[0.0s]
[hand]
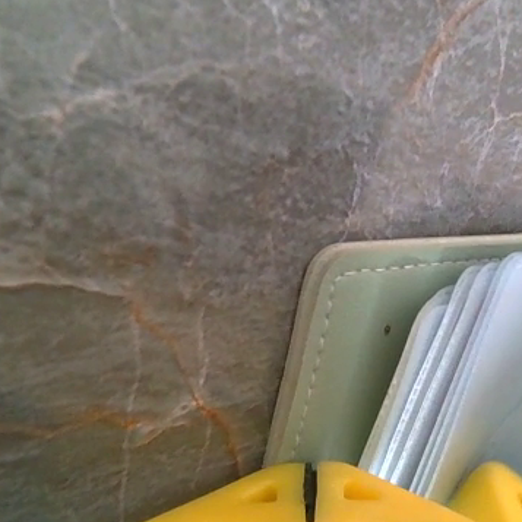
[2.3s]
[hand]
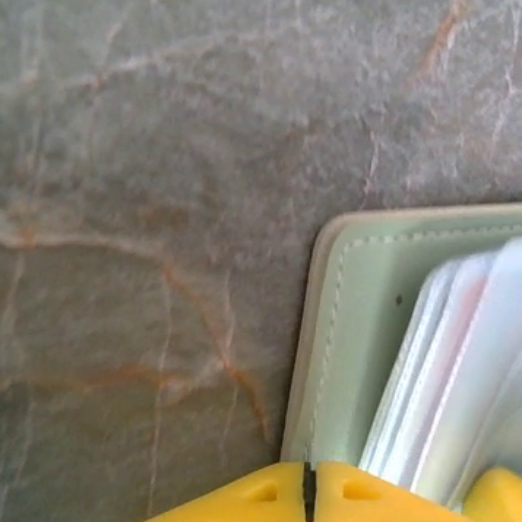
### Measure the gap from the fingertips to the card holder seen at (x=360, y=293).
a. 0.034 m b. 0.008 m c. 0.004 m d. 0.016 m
a

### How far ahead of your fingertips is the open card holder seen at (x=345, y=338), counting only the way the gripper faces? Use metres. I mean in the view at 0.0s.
0.005 m

